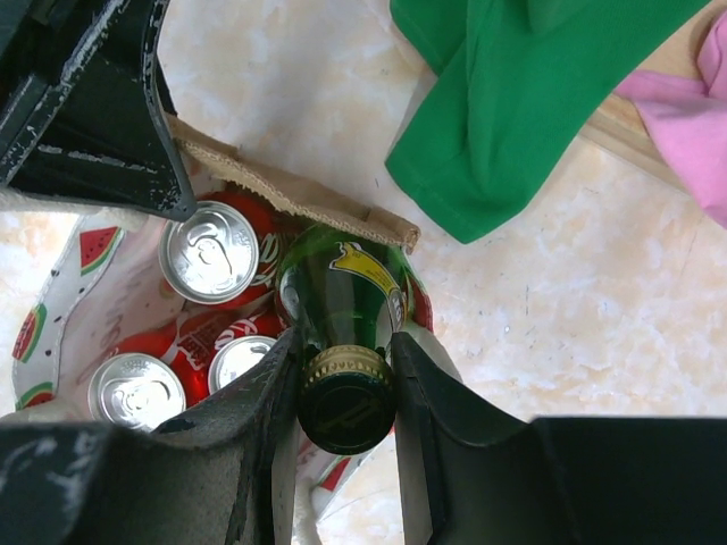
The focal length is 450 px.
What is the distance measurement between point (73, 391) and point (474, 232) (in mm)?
279

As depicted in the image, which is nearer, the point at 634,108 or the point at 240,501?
the point at 240,501

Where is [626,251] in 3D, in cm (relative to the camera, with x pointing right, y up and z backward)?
(21.3, 2.0, -35.7)

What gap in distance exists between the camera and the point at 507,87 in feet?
0.857

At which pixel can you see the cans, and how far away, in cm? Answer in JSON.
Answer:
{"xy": [208, 253], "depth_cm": 23.2}

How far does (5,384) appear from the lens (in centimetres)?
35.3

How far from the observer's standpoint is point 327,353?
12.1cm

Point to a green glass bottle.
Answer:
(341, 284)

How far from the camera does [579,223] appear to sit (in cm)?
35.3

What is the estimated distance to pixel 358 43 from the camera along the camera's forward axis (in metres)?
0.333

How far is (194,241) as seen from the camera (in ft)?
0.761

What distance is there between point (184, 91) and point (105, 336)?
190 mm

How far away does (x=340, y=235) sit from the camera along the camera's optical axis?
189 millimetres

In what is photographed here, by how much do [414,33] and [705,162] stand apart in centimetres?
20.9

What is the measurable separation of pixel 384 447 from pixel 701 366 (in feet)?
1.439

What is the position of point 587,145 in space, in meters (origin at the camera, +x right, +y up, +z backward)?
(0.176, 0.102, -0.347)

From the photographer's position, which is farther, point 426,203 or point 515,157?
point 426,203

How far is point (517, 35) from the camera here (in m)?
0.230
